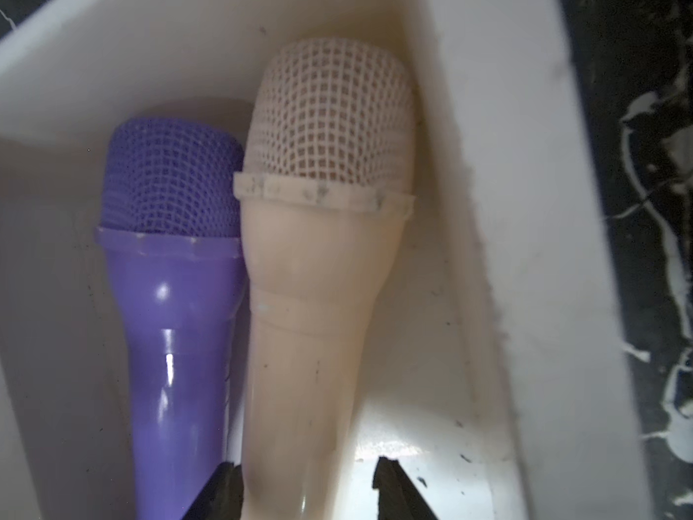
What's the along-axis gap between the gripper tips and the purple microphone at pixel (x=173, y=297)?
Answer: 2.3cm.
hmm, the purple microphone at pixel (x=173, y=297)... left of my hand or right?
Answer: Left.
